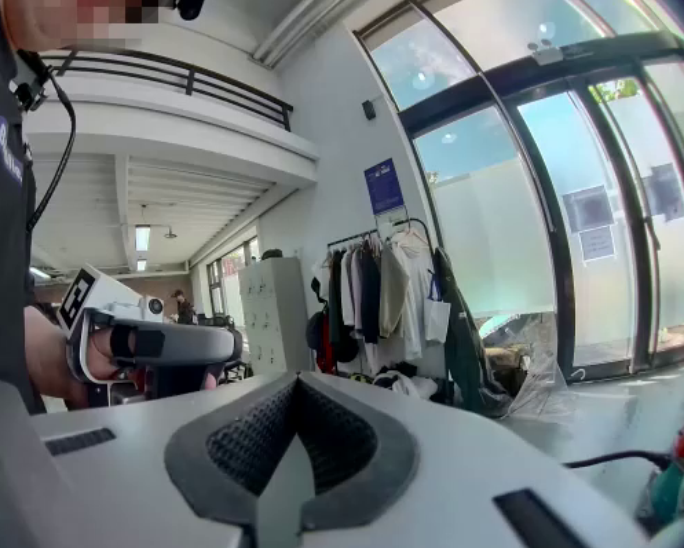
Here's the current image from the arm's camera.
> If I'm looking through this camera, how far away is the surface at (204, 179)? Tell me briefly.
Depth: 199 centimeters.
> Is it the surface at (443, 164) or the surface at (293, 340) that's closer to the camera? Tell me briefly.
The closer one is the surface at (443, 164).
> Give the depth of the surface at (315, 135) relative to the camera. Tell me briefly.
It's 224 centimeters away.
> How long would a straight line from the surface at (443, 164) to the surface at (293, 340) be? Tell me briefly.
About 243 centimeters apart.
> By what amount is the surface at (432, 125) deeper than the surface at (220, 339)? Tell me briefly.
The surface at (432, 125) sits 167 centimeters further back.
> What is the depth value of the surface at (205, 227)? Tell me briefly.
It's about 335 centimeters away.
